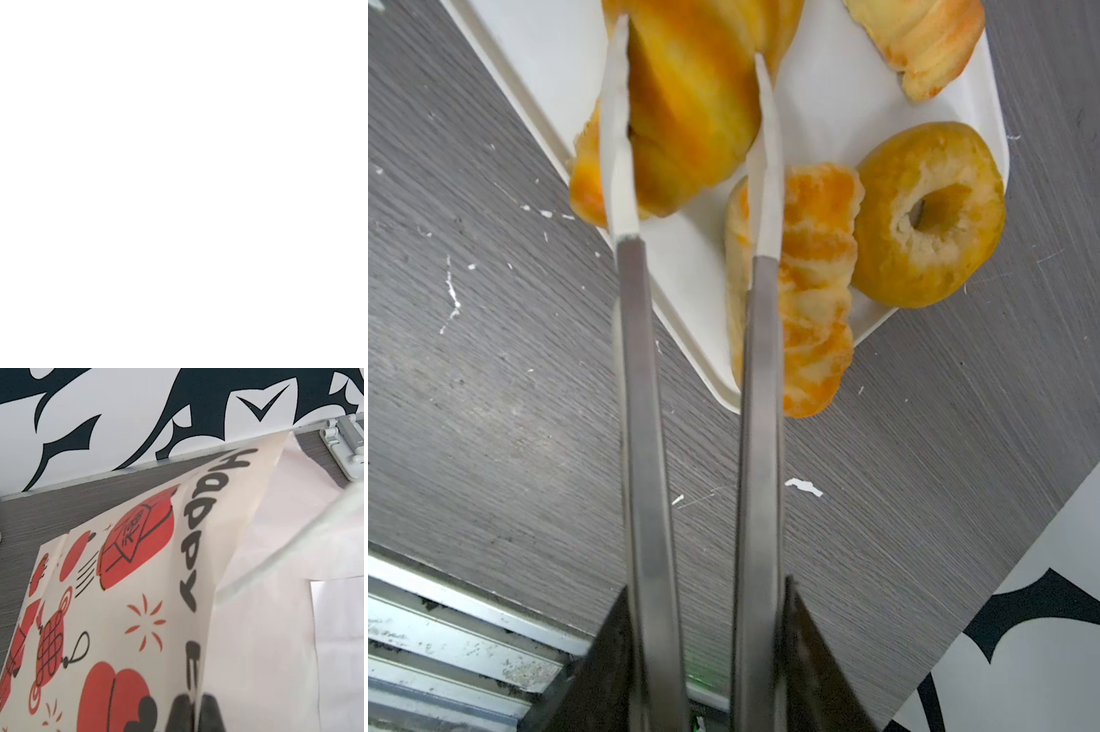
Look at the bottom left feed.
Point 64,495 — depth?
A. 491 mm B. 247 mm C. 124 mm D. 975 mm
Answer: A. 491 mm
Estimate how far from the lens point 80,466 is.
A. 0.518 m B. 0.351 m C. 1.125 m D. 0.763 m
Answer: A. 0.518 m
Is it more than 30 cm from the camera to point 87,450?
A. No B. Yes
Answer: B. Yes
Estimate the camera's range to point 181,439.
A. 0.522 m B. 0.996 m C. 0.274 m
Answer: A. 0.522 m
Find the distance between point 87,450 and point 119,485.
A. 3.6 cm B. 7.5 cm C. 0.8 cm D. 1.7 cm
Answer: B. 7.5 cm
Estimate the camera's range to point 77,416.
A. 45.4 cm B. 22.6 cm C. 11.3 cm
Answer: A. 45.4 cm
